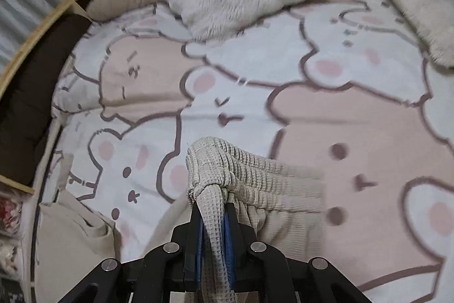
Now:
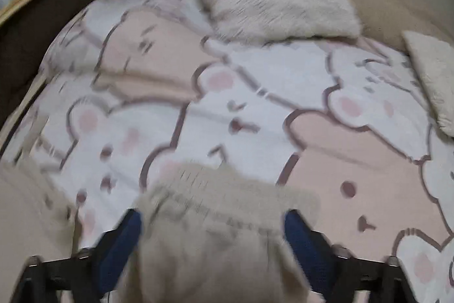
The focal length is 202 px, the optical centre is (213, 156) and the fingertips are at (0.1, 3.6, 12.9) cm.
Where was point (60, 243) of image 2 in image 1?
[105, 252]
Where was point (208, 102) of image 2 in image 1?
[197, 105]
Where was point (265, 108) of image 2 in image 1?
[247, 95]
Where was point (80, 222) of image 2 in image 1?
[119, 233]
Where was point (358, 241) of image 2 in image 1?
[357, 201]
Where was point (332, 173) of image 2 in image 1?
[319, 140]
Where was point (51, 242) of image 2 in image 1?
[98, 254]
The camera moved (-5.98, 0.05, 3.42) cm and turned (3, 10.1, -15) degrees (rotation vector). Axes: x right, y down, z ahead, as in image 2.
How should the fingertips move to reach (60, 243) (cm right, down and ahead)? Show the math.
Same point in image 1: (105, 252)
Lens distortion: too large to triangulate
Depth by eye ≈ 19.8 cm
Right of the camera ≈ -21.1 cm
Down from the camera ≈ 11.8 cm
From the fingertips = (right, down, depth) - fingertips = (-21.1, 11.8, 19.8) - (0.1, 3.6, 12.9) = (-21.2, 8.2, 6.9) cm
Between the fingers? no
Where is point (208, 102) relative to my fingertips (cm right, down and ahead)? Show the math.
Same point in image 1: (197, 105)
Lens distortion: small
With the camera's turn undone = (197, 105) rotated by (-3, -10.1, 15) degrees = (174, 108)
Parallax in x = 174 - 208 = -34 px
Pixels from centre = 174 - 213 = -39 px
Depth = (focal length · move right - pixels from centre · move ahead) / parallax = (202 · (-5.98) - (-39) · 3.42) / (-34) = (-1207.96 - (-133.38)) / (-34) = -1074.58 / (-34) = 31.6 cm
Right of the camera ≈ -0.9 cm
Down from the camera ≈ -8.7 cm
From the fingertips = (right, down, depth) - fingertips = (-0.9, -8.7, 31.6) - (0.1, 3.6, 12.9) = (-1.0, -12.3, 18.7) cm
Between the fingers? no
